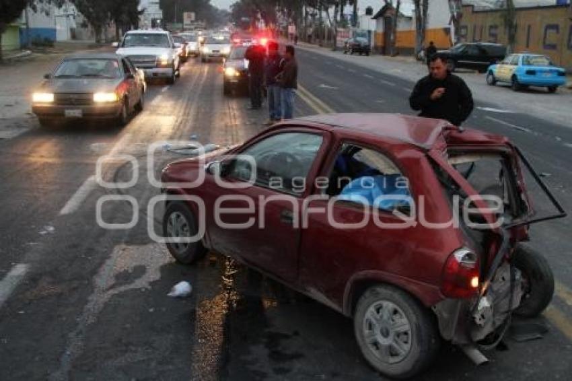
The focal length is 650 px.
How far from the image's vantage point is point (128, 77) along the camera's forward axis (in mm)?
14938

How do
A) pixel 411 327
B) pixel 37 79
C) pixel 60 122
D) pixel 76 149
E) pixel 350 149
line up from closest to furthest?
pixel 411 327 → pixel 350 149 → pixel 76 149 → pixel 60 122 → pixel 37 79

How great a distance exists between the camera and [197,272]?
565 cm

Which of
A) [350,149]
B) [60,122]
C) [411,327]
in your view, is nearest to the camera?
[411,327]

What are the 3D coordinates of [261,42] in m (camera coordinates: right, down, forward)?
(-0.67, -4.08, 17.89)

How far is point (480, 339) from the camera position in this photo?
12.8ft

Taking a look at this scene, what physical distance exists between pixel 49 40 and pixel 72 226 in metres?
51.9

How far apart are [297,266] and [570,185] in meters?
6.43

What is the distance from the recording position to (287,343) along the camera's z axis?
437 centimetres

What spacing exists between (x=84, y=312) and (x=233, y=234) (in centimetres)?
124

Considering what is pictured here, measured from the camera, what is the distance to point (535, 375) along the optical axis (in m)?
3.99

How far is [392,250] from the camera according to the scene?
3785 mm

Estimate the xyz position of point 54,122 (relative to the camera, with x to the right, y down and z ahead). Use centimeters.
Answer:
(-511, -150, 1440)

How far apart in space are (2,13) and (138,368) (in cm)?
3313

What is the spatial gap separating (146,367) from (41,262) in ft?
7.42

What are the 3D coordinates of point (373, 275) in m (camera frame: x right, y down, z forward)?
(0.52, 0.50, 3.86)

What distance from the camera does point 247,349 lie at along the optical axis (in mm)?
4262

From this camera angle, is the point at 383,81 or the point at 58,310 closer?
the point at 58,310

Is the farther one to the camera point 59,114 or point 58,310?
point 59,114

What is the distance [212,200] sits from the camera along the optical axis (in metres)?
5.24

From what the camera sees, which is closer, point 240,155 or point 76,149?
point 240,155

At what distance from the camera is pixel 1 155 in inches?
427

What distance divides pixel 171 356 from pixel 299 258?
1047 millimetres
